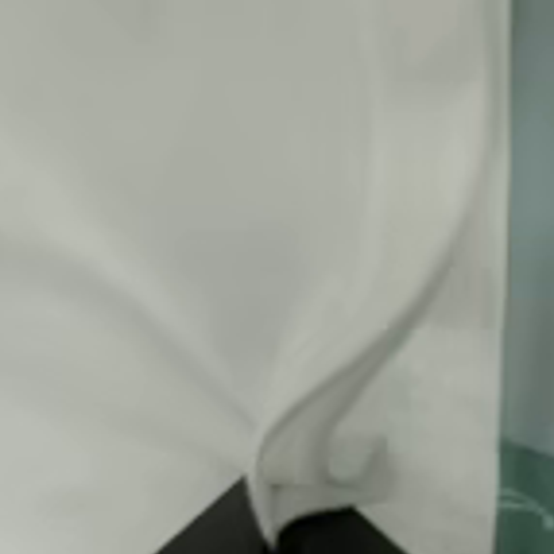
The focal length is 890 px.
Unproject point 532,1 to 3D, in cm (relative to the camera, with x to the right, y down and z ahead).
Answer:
(4.2, -4.5, 14.8)

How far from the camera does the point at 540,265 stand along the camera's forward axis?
6.82 inches

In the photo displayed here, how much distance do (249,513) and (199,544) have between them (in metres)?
0.02

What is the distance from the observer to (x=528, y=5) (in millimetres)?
148

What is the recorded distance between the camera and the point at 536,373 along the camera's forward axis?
18.8 centimetres

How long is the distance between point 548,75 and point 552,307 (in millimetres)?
48

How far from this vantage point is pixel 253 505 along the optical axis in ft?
0.54

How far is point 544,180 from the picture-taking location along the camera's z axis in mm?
163

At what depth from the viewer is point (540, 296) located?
0.18m

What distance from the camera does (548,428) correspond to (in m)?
0.19

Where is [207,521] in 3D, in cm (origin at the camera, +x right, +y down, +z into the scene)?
(-1.2, 4.3, 15.6)

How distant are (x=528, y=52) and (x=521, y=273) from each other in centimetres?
4.5

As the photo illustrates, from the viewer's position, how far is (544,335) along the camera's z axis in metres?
0.18

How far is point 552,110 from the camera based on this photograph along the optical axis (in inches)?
6.12

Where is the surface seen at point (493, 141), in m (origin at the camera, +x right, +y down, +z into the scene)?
(0.040, -0.025, 0.164)
